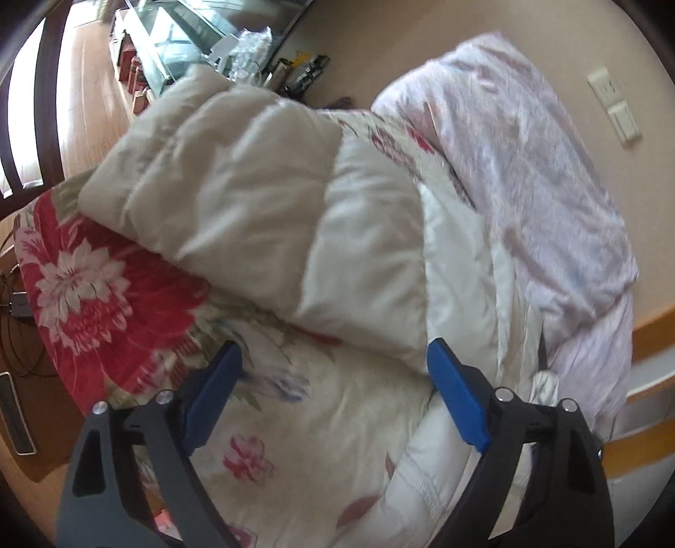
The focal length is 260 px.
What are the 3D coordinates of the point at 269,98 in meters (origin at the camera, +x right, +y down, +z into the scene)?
(-0.051, -0.136, 0.161)

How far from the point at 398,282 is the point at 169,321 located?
146mm

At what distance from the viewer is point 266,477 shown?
104mm

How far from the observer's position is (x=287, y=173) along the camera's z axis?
6.00 inches

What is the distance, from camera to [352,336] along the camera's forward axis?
0.510 feet

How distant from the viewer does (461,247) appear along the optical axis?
23.7 centimetres

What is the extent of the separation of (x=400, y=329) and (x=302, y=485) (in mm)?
120

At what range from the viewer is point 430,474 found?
131 millimetres

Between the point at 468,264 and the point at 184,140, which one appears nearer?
the point at 184,140

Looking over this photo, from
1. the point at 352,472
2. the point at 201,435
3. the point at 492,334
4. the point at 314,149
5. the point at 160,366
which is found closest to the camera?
the point at 201,435

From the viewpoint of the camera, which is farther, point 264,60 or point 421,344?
point 264,60

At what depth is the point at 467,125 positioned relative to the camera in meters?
0.353

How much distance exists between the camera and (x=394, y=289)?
6.89 inches

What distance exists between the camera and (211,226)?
0.119 metres

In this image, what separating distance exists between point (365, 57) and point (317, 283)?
0.734m

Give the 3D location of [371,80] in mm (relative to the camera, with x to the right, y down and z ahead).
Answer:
(98, -542, 570)

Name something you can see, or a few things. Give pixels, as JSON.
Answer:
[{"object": "wooden floor", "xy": [88, 100]}, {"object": "floral bedspread", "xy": [97, 290]}, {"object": "glass-topped cabinet", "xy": [185, 38]}]

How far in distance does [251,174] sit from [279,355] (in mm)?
104
